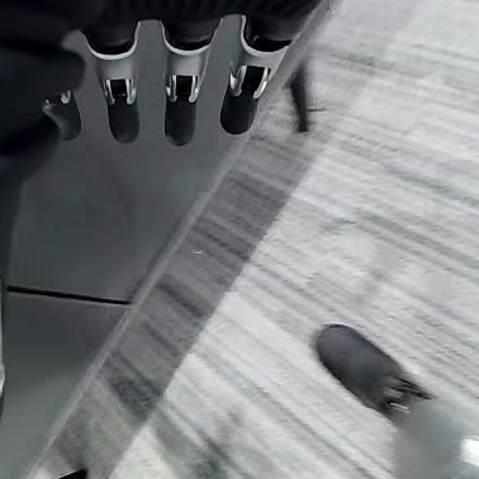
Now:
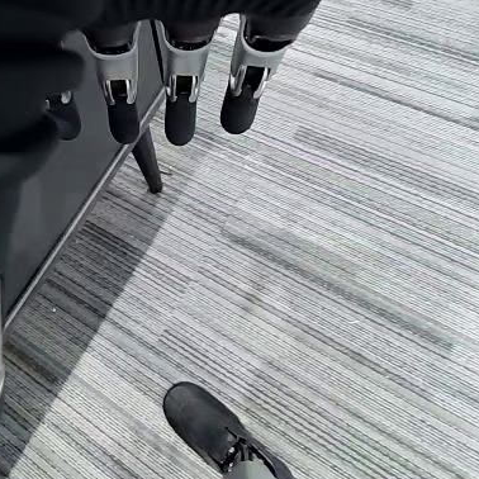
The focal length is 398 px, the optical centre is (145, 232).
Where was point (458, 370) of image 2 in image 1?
out of view
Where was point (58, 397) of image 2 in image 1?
[205, 330]
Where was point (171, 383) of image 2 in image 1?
[323, 325]
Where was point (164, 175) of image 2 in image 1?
[313, 112]
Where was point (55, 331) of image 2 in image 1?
[199, 271]
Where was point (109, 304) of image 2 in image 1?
[252, 247]
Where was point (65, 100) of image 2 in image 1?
on the gripper
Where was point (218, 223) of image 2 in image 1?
[381, 160]
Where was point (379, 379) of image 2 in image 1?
out of view
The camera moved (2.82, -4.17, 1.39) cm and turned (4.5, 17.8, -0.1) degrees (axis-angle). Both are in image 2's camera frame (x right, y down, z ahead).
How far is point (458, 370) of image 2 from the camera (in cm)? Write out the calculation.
Match in image 1: out of view, so can't triangulate
Estimated depth ≈ 49.9 cm
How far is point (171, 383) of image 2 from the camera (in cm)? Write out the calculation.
Match in image 1: (323, 325)
Lens distortion: small
Corrected for the turn = (323, 325) rotated by (-4.5, -17.8, 0.1) degrees = (191, 350)
Shift in y = 350 - 383 = -33 px
Pixels from centre = 350 - 232 = 118 px
Depth = (focal length * move down - pixels from centre * move ahead) / shift = (398 * (-4.17) - 118 * 1.39) / (-33) = (-1659.66 - 164.02) / (-33) = -1823.68 / (-33) = 55.3 cm
